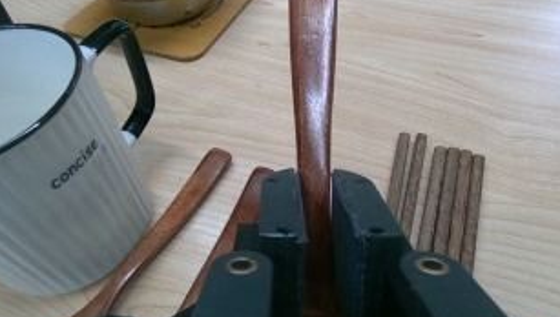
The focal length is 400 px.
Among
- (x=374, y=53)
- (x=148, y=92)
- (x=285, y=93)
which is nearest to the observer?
(x=148, y=92)

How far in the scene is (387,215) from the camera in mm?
81

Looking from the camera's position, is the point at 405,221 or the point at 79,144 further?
the point at 405,221

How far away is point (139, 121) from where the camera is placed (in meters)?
0.233

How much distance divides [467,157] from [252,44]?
184mm

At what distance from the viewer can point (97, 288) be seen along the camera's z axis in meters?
0.193

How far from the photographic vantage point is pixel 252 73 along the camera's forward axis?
29.7 centimetres

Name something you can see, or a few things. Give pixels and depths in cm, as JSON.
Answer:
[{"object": "long dark-brown wooden spoon", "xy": [311, 68], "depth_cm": 9.6}]

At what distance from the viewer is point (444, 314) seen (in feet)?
0.186

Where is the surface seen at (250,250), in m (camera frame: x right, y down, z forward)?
(-0.006, 0.018, 0.076)

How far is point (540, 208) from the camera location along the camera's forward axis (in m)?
0.210

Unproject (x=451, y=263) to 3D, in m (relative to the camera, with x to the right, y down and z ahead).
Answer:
(0.031, 0.019, 0.070)

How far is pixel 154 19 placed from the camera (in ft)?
1.067

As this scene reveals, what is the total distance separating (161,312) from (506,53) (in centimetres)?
29.2

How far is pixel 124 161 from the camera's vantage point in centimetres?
18.2

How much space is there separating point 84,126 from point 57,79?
0.106ft

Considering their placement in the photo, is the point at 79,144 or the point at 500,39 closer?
the point at 79,144

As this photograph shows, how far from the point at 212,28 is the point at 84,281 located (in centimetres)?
22.5
